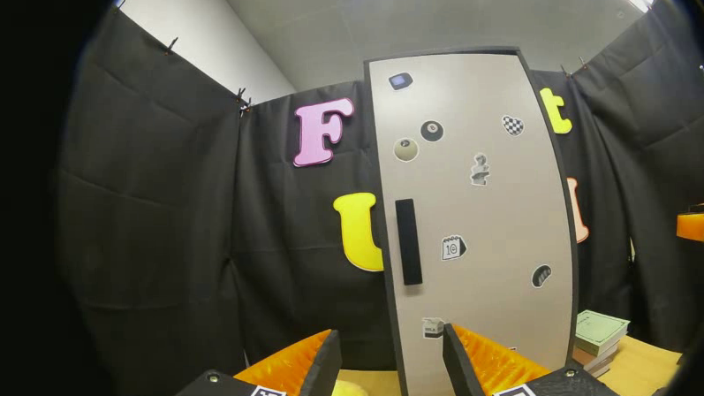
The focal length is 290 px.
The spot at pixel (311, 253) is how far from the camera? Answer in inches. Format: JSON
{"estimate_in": 42.2}
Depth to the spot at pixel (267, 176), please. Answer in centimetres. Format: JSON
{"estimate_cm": 127.2}
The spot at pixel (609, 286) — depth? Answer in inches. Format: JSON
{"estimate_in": 28.7}
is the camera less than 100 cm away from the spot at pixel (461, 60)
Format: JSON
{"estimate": true}
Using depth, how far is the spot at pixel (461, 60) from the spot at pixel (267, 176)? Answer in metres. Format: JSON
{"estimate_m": 0.998}
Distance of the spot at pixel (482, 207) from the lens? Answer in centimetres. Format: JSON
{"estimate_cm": 50.0}
